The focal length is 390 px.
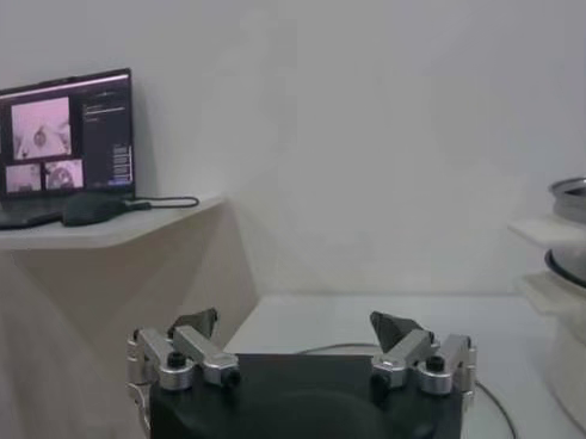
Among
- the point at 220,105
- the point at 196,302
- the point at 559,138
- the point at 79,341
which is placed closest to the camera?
the point at 559,138

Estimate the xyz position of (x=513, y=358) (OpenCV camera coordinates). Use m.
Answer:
(0.270, 0.170, 0.485)

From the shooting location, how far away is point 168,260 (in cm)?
82.6

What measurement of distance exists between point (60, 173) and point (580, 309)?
867 millimetres

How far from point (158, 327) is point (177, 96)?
0.50 metres

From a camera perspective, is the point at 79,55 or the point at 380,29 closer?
the point at 380,29

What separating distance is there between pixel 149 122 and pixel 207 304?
39.2cm

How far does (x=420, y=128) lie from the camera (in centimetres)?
66.0

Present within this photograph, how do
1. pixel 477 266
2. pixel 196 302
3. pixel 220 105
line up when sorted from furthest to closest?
pixel 196 302 > pixel 220 105 > pixel 477 266

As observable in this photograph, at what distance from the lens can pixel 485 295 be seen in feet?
2.23

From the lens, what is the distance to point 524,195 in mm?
641

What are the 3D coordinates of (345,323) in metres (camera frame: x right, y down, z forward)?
(0.082, 0.163, 0.617)

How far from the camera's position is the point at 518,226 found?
0.37 metres

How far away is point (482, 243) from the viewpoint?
669 millimetres

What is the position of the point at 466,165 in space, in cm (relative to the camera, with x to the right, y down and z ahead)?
(28.4, -8.9, 65.4)

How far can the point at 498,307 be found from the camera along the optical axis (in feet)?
2.02

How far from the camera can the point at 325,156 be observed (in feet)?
2.32

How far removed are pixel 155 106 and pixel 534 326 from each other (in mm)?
743

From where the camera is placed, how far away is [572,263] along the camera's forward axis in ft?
1.15

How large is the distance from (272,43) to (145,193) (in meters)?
0.39

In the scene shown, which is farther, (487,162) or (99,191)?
(99,191)

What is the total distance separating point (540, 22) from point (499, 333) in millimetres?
461

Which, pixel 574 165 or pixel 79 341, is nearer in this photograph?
pixel 574 165
